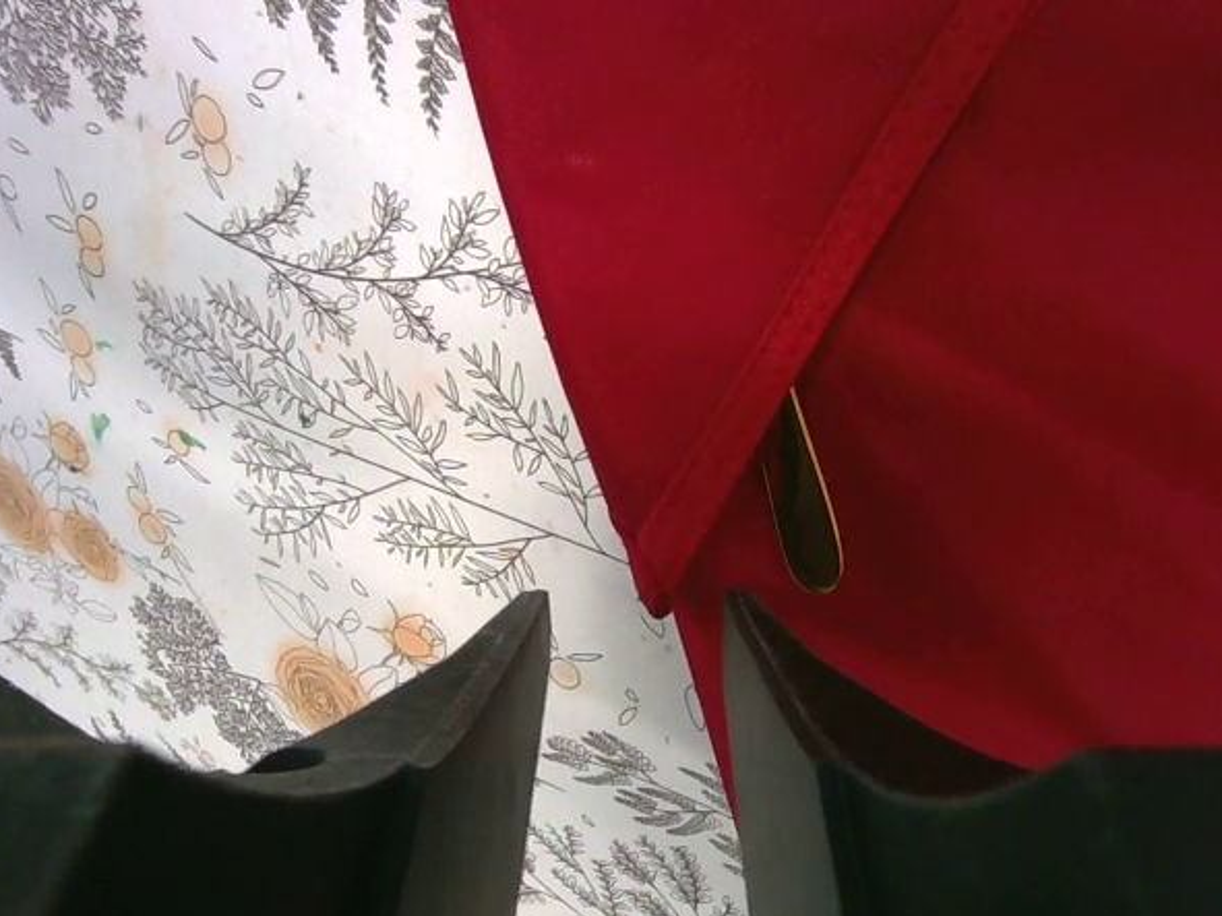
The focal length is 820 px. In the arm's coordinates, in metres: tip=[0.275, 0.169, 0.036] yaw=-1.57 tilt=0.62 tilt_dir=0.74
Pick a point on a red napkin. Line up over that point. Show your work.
Red napkin: pixel (1001, 226)
Where the gripper would land: (656, 586)
Error right in the picture ≈ 0.050 m
Error up in the picture ≈ 0.068 m
Picture right, in the arm's axes = (cos(yaw), sin(yaw)) = (cos(-1.57), sin(-1.57)) = (0.001, -1.000)
Picture up, in the arm's axes = (-sin(yaw), cos(yaw)) = (1.000, 0.001)
Move = error right × picture right + error up × picture up = 0.050 × (0.001, -1.000) + 0.068 × (1.000, 0.001) = (0.068, -0.050) m
New position = tip + move = (0.275, 0.169) + (0.068, -0.050) = (0.343, 0.119) m
Distance to move = √(0.068² + (-0.050)²) = 0.084 m
Lined up already (within 0.02 m)? 0.084 ≥ 0.02, so no
